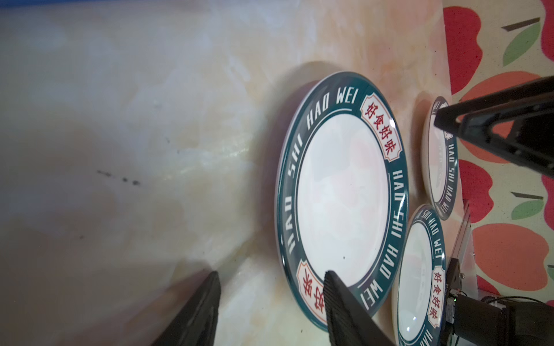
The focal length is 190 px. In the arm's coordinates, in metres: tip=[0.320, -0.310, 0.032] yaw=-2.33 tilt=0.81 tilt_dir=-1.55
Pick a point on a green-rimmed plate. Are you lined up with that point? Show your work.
Green-rimmed plate: at (341, 193)
Where the gripper would land if lowered straight down: (249, 266)
Offset right in the picture ≈ 0.089 m
Offset up in the picture ≈ 0.035 m
Picture right, in the arm's axes = (cos(yaw), sin(yaw)) = (cos(-2.33), sin(-2.33)) = (-0.688, -0.725)
Picture up, in the arm's axes = (-sin(yaw), cos(yaw)) = (0.725, -0.688)
Move = offset right * picture right + offset up * picture up = 0.089 * (-0.688, -0.725) + 0.035 * (0.725, -0.688) = (-0.036, -0.089) m
Target = tip + move = (0.320, -0.310) + (-0.036, -0.089) = (0.284, -0.399) m
Distance to move = sqrt((-0.036)^2 + (-0.089)^2) = 0.096 m
Lined up (within 0.02 m)? 0.096 >= 0.02, so no
